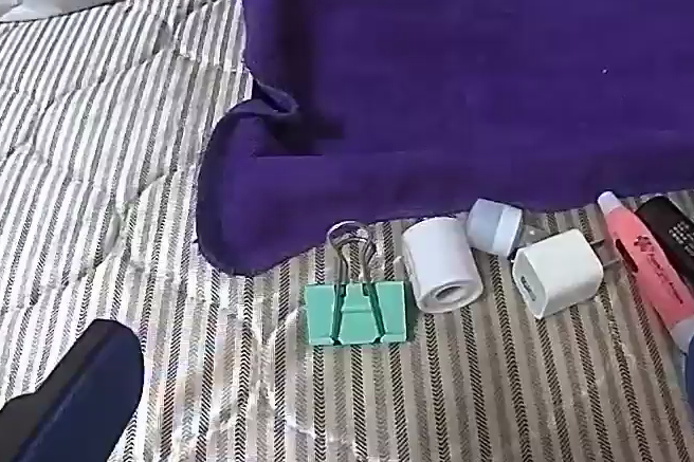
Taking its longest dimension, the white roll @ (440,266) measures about 40mm.
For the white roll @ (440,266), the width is 27mm.
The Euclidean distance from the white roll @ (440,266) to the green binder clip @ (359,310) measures 38mm.
